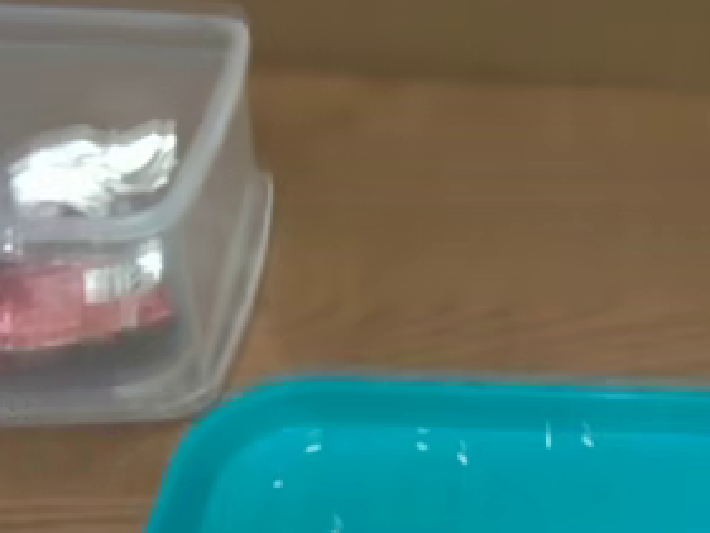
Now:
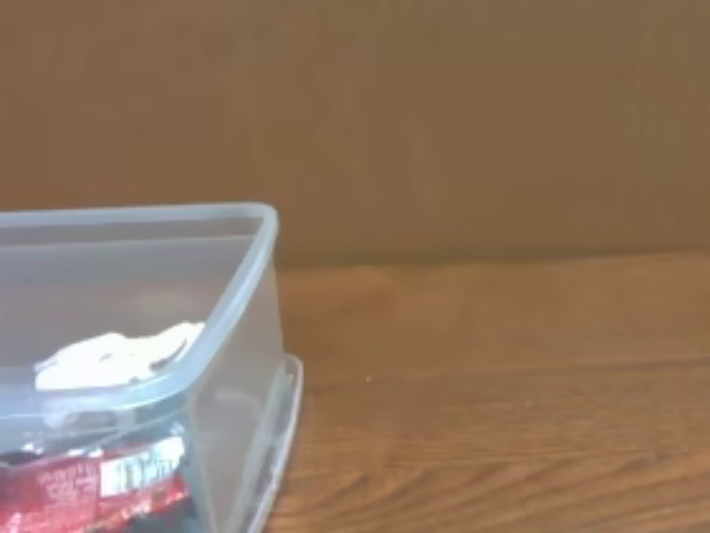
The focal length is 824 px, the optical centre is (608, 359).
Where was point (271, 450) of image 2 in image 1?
[245, 270]
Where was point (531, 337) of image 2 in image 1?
[497, 169]
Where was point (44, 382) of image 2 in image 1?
[20, 191]
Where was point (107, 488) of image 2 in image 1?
[91, 296]
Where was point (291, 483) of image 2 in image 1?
[265, 302]
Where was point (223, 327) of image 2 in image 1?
[200, 164]
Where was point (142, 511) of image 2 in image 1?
[129, 325]
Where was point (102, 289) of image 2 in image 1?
[68, 91]
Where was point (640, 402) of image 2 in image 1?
[596, 247]
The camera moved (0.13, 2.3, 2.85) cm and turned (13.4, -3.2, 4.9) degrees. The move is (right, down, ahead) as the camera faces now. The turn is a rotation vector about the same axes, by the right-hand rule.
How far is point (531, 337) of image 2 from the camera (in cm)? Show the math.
Match in image 1: (497, 169)
Lens distortion: small
Without the rotation = (497, 169) rotated by (-13.4, 3.2, -4.9) degrees = (539, 373)
Parallax in y = 373 - 337 = 36 px
Pixels from centre = 373 - 359 = 14 px
Depth = (focal length × move down - pixels from centre × move ahead) / parallax = (824 × 2.3 - 14 × 2.85) / 36 = (1895.2 - 39.9) / 36 = 1855.3 / 36 = 51.5 cm
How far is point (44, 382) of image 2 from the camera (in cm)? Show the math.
Match in image 1: (20, 191)
Lens distortion: too large to triangulate
Depth by eye ≈ 36.3 cm
